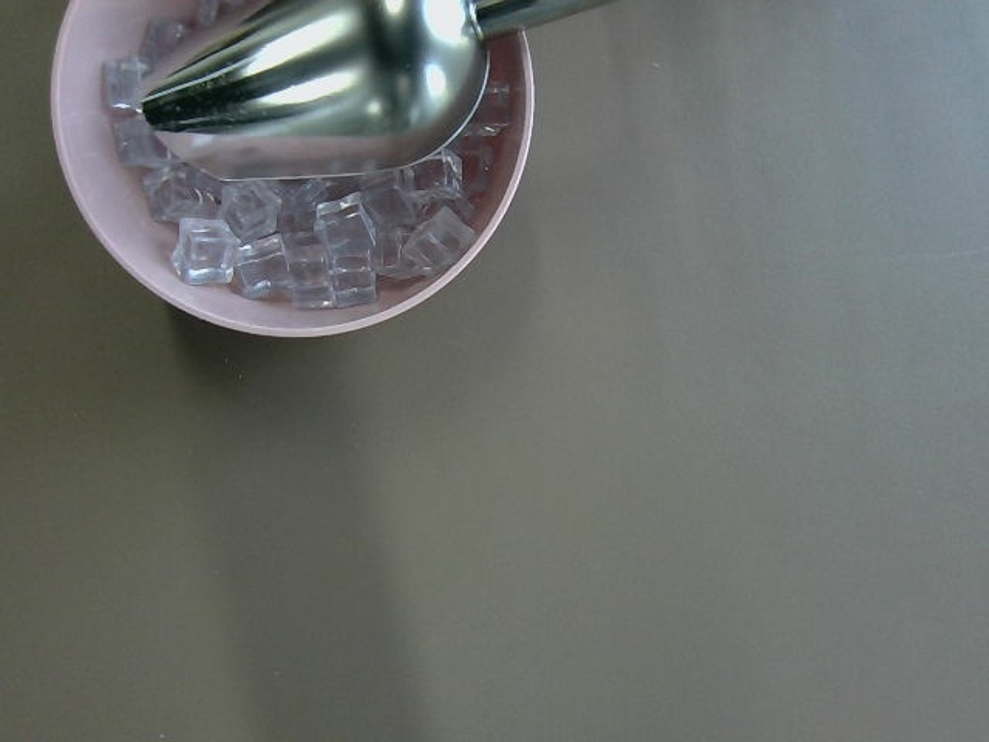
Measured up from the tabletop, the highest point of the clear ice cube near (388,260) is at 0.059 m.
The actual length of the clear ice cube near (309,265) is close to 0.031 m.
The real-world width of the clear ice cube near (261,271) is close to 0.024 m.
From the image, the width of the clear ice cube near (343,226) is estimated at 0.026 m.
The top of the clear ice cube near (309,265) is 0.052 m above the tabletop.
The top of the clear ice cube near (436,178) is 0.068 m above the tabletop.
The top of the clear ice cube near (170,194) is 0.058 m above the tabletop.
